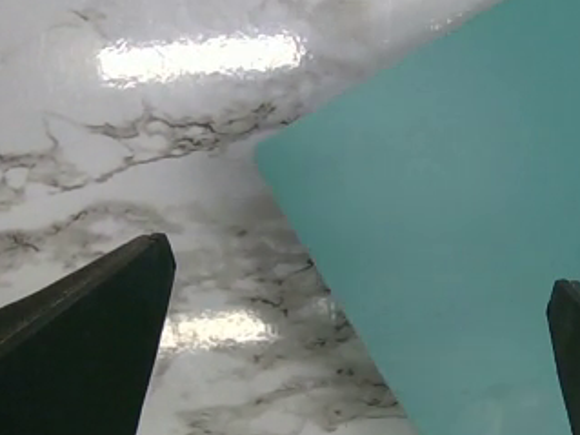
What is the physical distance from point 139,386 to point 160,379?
21.7cm

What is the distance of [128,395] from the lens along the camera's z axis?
0.134 meters

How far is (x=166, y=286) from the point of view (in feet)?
0.520

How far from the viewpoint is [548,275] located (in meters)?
0.355

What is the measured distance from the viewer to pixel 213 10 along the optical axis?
328mm

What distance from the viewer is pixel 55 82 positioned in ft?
1.075

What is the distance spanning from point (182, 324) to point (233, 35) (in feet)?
0.451

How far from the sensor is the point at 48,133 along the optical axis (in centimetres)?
33.1

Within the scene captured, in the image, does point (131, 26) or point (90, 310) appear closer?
point (90, 310)

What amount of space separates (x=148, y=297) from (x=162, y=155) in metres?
0.197

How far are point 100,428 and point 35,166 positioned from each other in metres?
0.233

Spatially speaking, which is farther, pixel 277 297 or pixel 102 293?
pixel 277 297

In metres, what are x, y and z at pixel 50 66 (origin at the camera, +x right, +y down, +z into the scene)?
(-0.105, -0.067, 0.326)

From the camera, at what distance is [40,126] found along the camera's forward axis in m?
0.330

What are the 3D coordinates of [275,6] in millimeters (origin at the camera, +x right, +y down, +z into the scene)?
(-6, -98, 329)

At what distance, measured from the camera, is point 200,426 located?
1.166 feet

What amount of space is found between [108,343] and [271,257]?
0.727 feet

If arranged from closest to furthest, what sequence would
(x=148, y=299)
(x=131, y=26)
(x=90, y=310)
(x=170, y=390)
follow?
(x=90, y=310)
(x=148, y=299)
(x=131, y=26)
(x=170, y=390)

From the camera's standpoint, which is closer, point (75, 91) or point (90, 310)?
point (90, 310)

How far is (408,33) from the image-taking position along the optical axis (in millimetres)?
335

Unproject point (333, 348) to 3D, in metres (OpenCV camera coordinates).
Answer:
(0.022, 0.065, 0.355)

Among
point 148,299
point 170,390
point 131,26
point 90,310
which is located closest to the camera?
point 90,310
